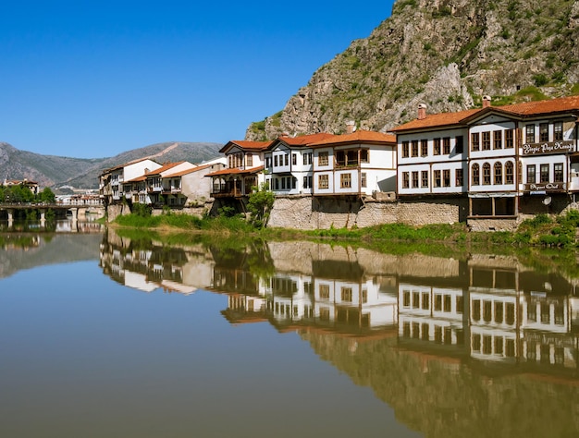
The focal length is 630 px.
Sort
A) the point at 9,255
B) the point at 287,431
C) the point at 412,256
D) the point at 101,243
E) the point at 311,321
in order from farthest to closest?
1. the point at 101,243
2. the point at 9,255
3. the point at 412,256
4. the point at 311,321
5. the point at 287,431

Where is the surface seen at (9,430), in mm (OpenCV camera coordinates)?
(-4860, 3671, 10984)

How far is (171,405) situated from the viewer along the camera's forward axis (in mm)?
12148

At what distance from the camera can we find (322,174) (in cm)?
5978

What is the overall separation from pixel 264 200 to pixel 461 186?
21845 millimetres

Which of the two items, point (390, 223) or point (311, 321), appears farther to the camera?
point (390, 223)

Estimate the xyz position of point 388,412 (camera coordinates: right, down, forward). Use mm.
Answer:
(1826, 3593, 11727)

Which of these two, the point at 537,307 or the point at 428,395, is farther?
the point at 537,307

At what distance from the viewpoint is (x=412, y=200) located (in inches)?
2093

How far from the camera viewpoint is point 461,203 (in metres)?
49.9

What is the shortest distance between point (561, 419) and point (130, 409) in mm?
7795

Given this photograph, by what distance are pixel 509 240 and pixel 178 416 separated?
37.0m

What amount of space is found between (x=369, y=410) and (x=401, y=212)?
4311 centimetres

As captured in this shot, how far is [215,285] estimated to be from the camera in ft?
94.0

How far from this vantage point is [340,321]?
64.9 ft

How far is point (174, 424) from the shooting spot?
11.1 metres

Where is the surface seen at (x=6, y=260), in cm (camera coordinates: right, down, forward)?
(-1958, 284, 4369)

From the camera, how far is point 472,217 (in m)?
47.6

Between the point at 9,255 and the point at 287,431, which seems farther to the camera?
the point at 9,255

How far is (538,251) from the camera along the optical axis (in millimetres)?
39438

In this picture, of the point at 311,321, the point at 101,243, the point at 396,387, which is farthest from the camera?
the point at 101,243

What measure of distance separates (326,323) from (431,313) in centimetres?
367

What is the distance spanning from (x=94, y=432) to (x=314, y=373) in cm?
510
